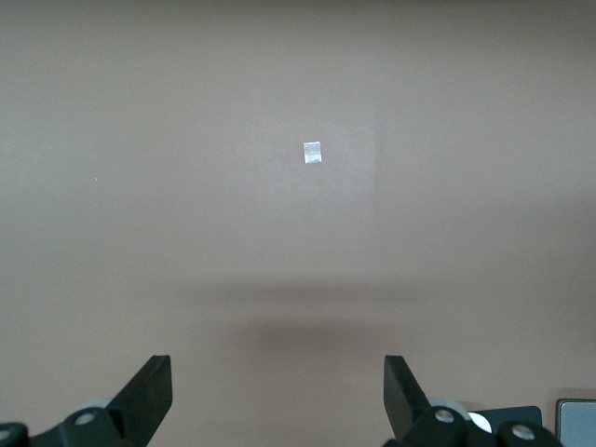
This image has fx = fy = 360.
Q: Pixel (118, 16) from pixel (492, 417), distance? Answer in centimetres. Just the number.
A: 81.3
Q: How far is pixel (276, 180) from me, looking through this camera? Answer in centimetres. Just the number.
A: 53.1
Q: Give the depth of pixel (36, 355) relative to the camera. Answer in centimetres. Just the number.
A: 55.8
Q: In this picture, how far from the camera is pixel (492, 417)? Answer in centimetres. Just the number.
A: 53.5
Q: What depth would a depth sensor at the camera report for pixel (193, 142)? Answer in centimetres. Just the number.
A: 53.3
